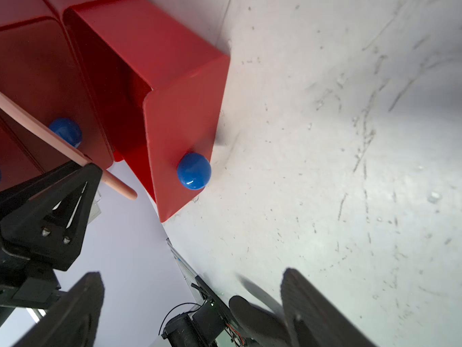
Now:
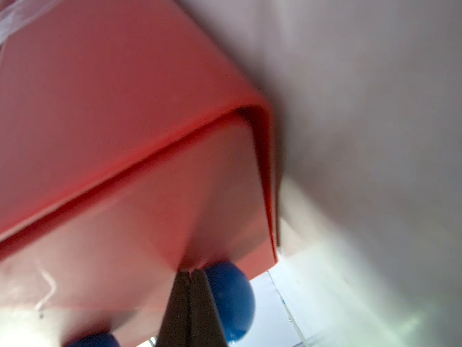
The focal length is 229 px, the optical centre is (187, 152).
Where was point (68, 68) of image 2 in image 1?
out of view
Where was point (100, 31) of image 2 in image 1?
out of view
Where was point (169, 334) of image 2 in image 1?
on the gripper
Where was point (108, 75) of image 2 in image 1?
out of view
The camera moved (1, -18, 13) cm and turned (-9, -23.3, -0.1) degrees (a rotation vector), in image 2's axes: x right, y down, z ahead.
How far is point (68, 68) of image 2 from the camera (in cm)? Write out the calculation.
In image 1: out of view, so can't triangulate
Depth by eye ~ 7.0 cm
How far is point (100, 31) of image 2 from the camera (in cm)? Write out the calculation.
In image 1: out of view, so can't triangulate
Depth by eye ~ 7.4 cm
